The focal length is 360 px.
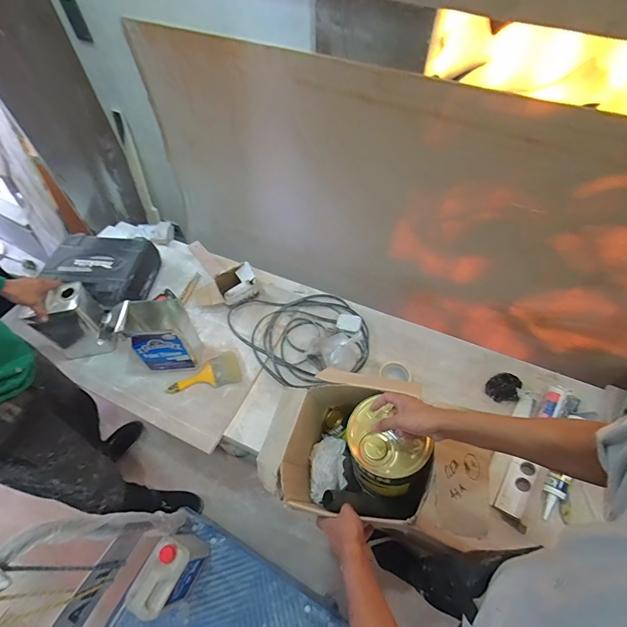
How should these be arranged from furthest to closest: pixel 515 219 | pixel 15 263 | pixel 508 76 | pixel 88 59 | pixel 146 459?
pixel 15 263
pixel 146 459
pixel 88 59
pixel 515 219
pixel 508 76

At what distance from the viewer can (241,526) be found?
1.386 metres

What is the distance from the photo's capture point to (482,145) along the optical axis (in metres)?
0.897

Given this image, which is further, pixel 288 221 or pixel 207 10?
pixel 288 221

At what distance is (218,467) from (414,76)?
147.7 cm

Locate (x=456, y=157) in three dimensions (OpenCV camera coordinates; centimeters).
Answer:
(37.7, -41.2, 95.3)

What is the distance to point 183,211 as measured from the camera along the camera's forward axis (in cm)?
161.5

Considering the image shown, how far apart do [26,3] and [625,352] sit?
204.1 centimetres

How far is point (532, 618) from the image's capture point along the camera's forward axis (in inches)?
13.35

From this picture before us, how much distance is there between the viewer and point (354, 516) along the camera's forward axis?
25.08 inches

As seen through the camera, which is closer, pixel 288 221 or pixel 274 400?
pixel 274 400

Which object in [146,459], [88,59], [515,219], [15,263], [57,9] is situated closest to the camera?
[515,219]

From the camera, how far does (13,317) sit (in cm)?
105.7

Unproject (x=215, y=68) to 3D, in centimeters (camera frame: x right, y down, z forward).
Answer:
(-28.0, -70.2, 103.6)

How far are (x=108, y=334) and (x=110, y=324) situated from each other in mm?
33

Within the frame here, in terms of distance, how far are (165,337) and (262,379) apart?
31.6 cm

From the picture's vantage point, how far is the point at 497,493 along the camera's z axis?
0.925 m

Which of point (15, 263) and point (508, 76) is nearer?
point (508, 76)

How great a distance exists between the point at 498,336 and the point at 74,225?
5.781ft

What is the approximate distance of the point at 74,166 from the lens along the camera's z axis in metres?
1.399

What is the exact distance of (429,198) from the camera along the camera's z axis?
1066mm

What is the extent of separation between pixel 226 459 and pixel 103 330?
76.0cm

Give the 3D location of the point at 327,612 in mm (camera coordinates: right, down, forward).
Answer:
(40, 880, 1064)
